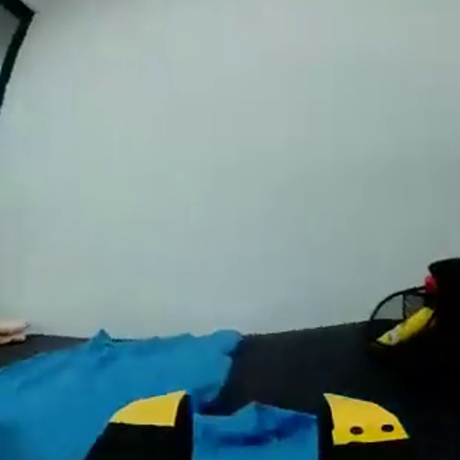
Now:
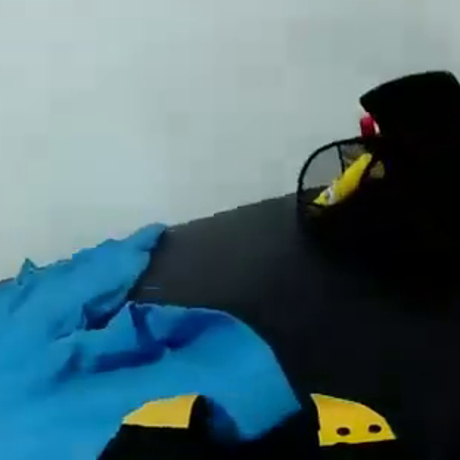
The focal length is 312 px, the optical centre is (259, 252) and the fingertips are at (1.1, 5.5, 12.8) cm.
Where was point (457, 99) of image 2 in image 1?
out of view
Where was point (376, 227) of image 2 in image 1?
[425, 365]
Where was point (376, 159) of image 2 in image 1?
[434, 314]
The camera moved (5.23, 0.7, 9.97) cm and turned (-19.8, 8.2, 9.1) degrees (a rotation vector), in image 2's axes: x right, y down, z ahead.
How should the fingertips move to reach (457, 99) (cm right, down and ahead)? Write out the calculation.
Match in image 1: out of view, so can't triangulate
Estimated depth ≈ 15.6 cm
Right of the camera ≈ 13.0 cm
Down from the camera ≈ -10.0 cm
From the fingertips = (right, down, depth) - fingertips = (13.0, -10.0, 15.6) - (1.1, 5.5, 12.8) = (11.9, -15.5, 2.8) cm
Between the fingers? no
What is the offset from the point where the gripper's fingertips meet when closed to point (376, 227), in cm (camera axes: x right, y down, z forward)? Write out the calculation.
Match in image 1: (425, 365)
Lens distortion: too large to triangulate
Estimated depth ≈ 24.7 cm
Right of the camera ≈ 9.8 cm
Down from the camera ≈ -2.1 cm
From the fingertips = (right, down, depth) - fingertips = (9.8, -2.1, 24.7) - (1.1, 5.5, 12.8) = (8.7, -7.6, 11.9) cm
Between the fingers? no
